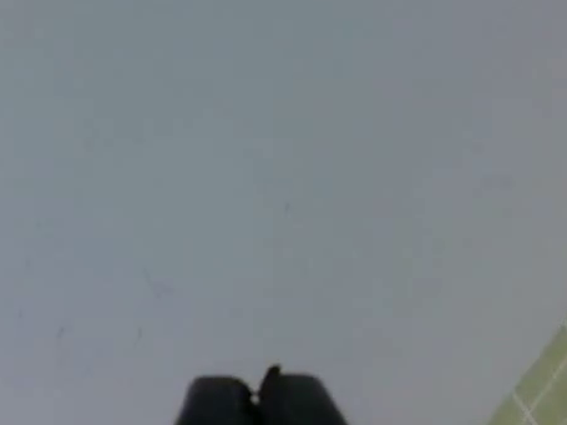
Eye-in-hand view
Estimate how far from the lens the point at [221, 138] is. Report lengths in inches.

23.9in

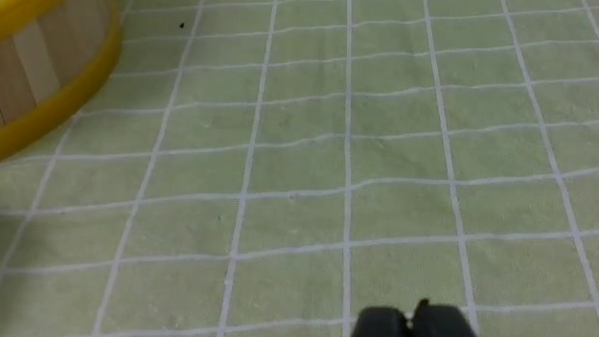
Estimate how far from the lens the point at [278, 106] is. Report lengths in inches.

17.8in

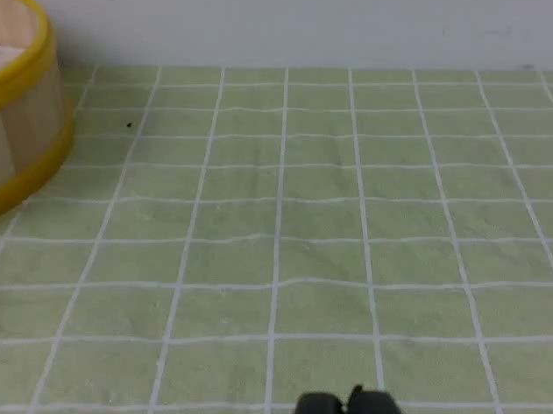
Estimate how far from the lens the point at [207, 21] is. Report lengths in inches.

23.6in

